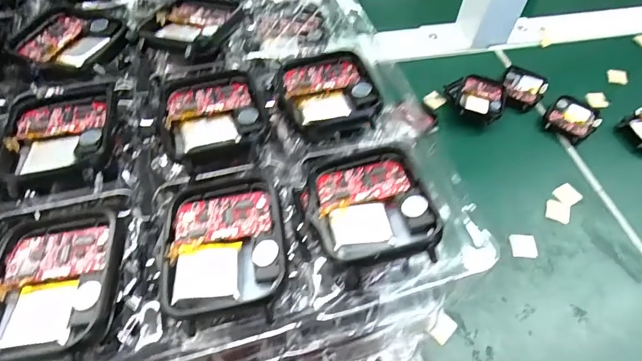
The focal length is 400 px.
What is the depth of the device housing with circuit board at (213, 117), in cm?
15.2
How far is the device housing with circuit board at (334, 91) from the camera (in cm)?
16.3
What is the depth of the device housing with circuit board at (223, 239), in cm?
12.5
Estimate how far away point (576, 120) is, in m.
0.333
